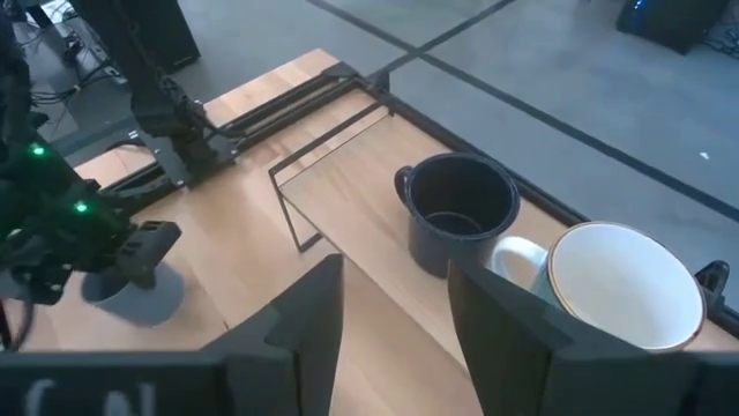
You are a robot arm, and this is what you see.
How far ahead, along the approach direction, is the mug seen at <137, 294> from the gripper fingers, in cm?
Roughly 27.9 centimetres
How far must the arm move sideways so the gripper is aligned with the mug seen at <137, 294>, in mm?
Left by 282 millimetres
